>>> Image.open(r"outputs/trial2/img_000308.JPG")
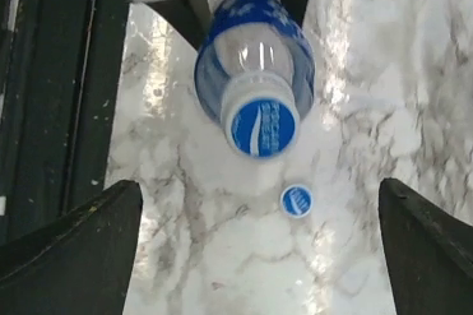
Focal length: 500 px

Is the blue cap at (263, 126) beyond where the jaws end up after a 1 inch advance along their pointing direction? Yes.
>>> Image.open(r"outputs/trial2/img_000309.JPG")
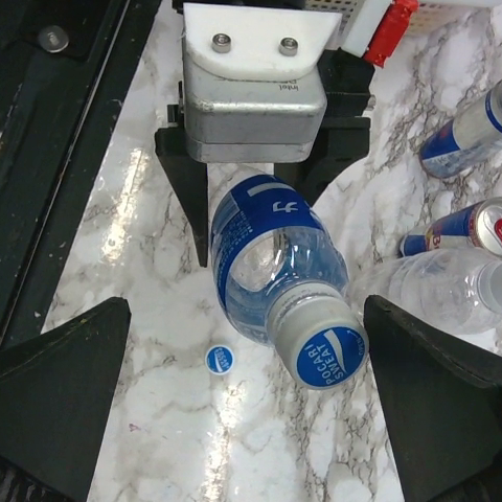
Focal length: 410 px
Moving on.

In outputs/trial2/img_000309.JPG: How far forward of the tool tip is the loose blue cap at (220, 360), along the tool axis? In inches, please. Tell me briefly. 3.6 inches ahead.
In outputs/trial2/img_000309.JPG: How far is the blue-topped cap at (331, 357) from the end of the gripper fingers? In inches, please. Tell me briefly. Around 1.4 inches to the blue-topped cap at (331, 357).
